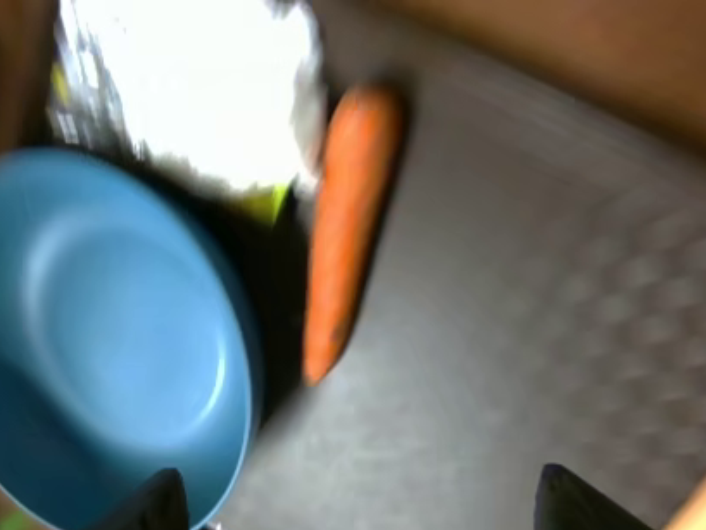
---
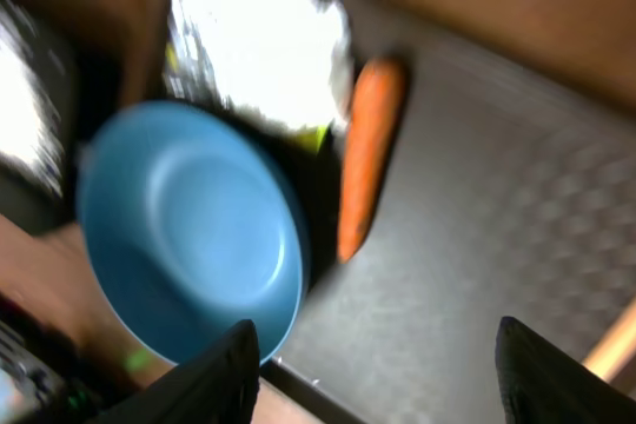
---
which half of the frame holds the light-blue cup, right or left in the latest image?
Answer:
left
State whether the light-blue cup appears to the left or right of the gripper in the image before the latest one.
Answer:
left
